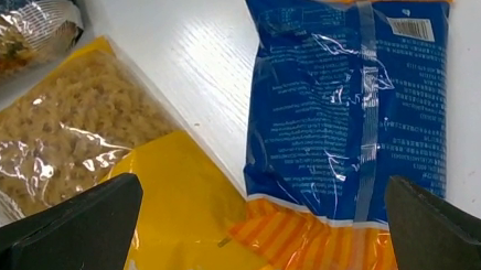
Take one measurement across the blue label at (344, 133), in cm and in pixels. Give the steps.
Actual size ≈ 17.4 cm
Edge pixels: (343, 220), (348, 4)
Size in the image = sqrt((348 - 343)^2 + (220 - 4)^2) = 216 px
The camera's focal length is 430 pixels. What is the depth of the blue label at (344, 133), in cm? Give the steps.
Distance from the camera = focal length * actual size / size in the image = 430 * 17.4 / 216 = 34.6 cm
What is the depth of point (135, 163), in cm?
34.4
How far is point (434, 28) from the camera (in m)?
0.358
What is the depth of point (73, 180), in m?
0.350
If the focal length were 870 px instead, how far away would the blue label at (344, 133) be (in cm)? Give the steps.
Distance from the camera = focal length * actual size / size in the image = 870 * 17.4 / 216 = 70.1 cm
